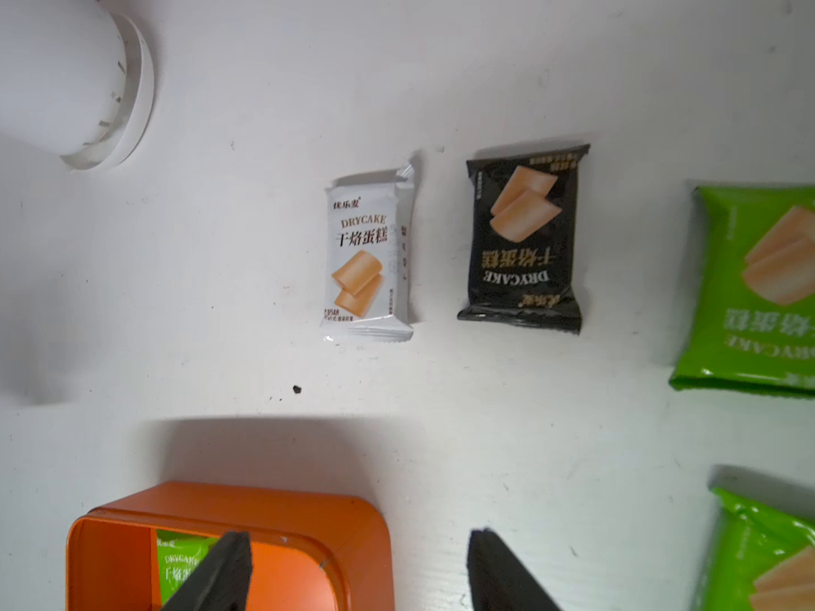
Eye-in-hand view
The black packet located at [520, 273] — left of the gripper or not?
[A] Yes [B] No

B

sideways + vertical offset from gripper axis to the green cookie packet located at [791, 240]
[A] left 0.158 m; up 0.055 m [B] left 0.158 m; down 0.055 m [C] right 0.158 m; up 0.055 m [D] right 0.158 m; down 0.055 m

C

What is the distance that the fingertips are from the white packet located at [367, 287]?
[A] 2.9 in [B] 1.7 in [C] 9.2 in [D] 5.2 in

D

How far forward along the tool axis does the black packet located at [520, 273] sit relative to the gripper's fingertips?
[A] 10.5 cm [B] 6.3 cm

A

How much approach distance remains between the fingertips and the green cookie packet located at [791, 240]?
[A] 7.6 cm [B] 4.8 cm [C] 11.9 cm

A

